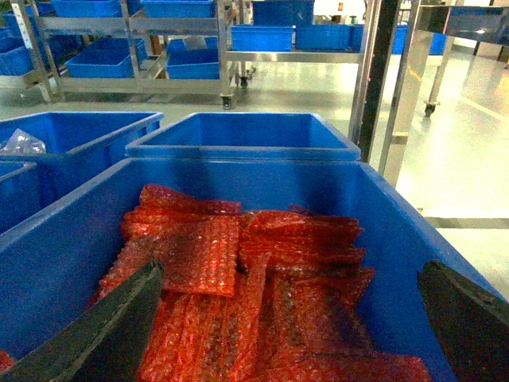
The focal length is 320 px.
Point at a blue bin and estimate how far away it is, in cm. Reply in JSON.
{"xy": [211, 135], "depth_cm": 89.5}
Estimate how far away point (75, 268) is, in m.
0.310
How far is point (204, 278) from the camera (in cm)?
31.3
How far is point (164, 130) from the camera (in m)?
0.612
